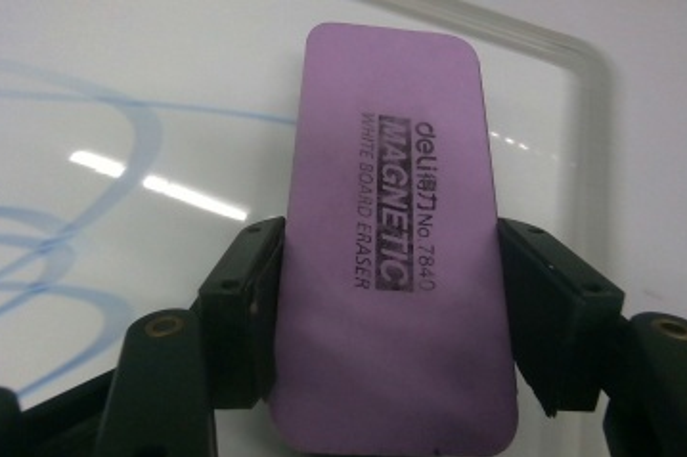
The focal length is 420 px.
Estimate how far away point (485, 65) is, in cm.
16.0
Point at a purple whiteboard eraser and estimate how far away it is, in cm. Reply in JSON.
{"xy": [395, 385], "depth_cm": 7.7}
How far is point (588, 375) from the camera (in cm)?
6.7
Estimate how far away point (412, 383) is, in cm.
7.7
